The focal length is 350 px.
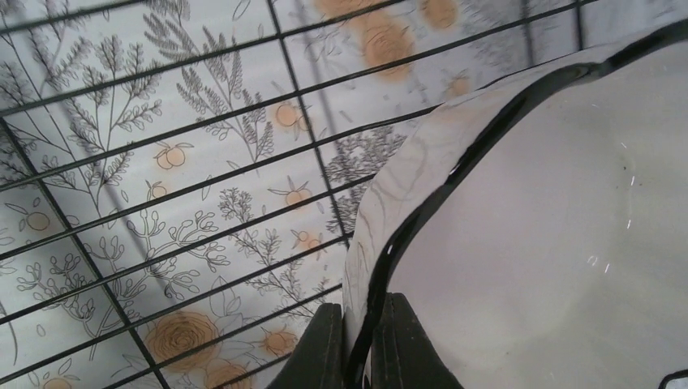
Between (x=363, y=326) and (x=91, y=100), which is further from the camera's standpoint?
(x=91, y=100)

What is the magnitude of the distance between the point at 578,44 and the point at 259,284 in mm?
259

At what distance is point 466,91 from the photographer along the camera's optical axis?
21.5cm

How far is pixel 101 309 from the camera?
18.3cm

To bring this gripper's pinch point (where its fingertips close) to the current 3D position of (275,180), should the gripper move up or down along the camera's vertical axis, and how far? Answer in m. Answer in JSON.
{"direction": "up", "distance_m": 0.044}

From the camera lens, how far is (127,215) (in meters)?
0.177

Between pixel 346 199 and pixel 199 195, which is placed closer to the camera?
pixel 199 195

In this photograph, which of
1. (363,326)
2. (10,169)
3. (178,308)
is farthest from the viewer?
(178,308)

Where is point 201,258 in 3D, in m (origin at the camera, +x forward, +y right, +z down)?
(0.192, -0.080, 0.033)

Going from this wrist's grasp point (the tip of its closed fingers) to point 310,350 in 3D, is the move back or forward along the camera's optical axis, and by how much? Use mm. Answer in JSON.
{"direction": "back", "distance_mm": 33}

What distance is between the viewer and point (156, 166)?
0.575 feet

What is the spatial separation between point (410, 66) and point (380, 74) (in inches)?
0.75

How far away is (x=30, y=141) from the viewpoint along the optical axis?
0.518 feet

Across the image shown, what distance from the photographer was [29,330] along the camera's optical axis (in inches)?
6.91

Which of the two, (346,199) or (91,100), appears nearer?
(91,100)

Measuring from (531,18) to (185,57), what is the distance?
0.673ft

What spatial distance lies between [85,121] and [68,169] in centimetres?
2.5

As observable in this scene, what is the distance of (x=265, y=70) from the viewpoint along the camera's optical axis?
0.590 ft

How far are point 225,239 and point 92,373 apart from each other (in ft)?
0.337

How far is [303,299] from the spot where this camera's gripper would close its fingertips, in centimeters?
12.7

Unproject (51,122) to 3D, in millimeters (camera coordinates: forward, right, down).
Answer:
(159, -135, -34)

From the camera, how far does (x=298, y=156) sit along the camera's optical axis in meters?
0.195

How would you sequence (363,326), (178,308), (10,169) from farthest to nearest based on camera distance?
(178,308), (10,169), (363,326)

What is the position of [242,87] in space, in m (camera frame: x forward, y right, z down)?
(0.179, -0.053, -0.056)

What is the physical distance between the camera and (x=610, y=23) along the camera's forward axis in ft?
0.769

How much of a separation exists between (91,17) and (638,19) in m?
0.332

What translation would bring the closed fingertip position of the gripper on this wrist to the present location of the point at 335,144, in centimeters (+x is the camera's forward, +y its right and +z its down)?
(10.4, -0.8, -6.4)
